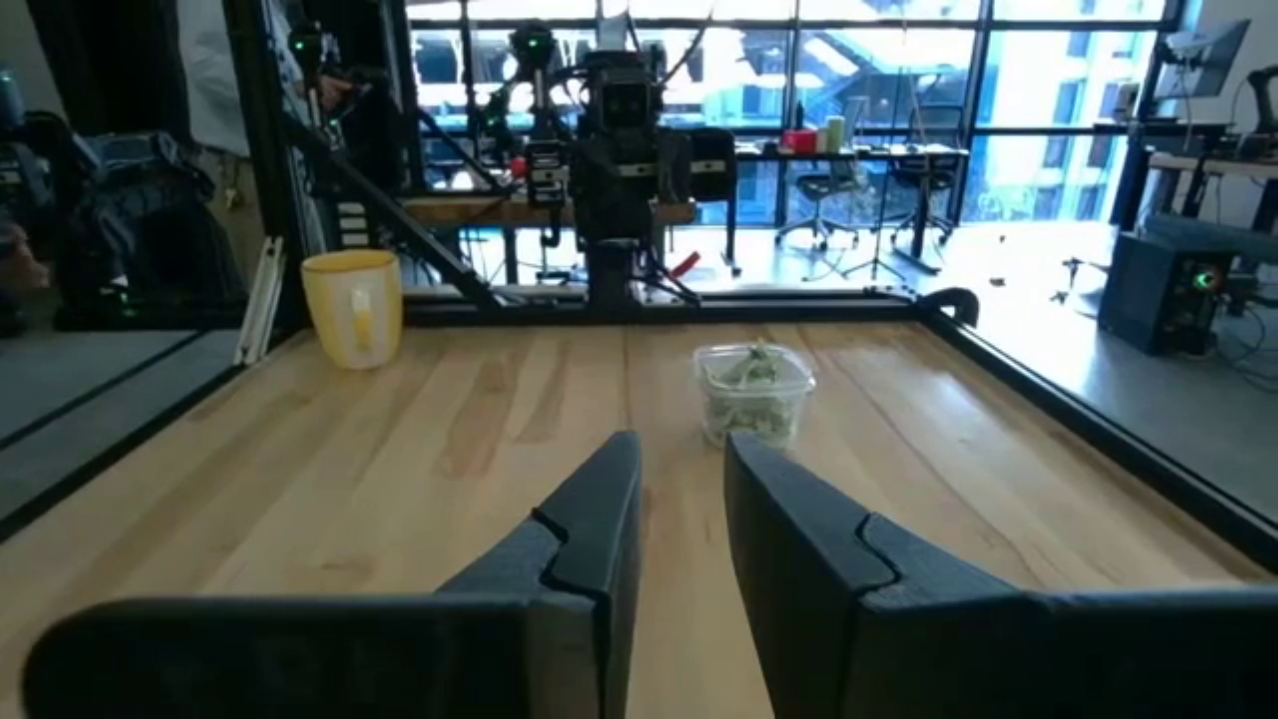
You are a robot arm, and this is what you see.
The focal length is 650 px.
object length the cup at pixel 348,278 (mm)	120
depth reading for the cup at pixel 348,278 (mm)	583
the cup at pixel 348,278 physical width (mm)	79
